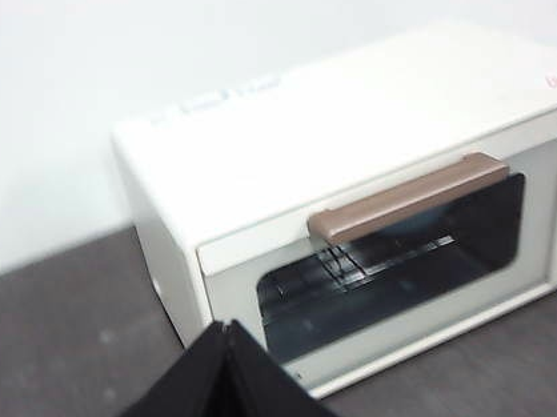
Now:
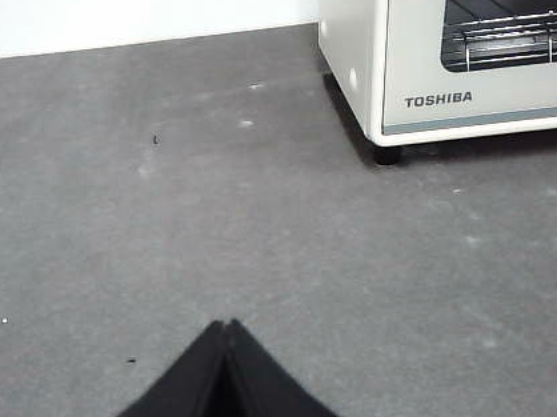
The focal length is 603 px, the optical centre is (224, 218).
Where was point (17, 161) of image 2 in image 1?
out of view
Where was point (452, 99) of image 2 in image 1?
hidden
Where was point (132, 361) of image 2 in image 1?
out of view
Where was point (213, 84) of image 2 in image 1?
[60, 339]
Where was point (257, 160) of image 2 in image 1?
out of view
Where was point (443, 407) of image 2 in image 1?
out of view
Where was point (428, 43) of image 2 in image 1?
hidden
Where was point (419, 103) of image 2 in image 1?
hidden
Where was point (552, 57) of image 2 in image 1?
[338, 334]
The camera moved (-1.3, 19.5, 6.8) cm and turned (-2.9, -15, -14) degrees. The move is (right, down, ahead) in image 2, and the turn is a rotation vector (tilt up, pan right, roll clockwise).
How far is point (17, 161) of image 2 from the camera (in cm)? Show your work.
In image 1: out of view, so can't triangulate
Depth ≈ 47.8 cm
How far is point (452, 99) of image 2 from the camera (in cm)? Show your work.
In image 1: hidden, so can't triangulate
Depth ≈ 37.7 cm
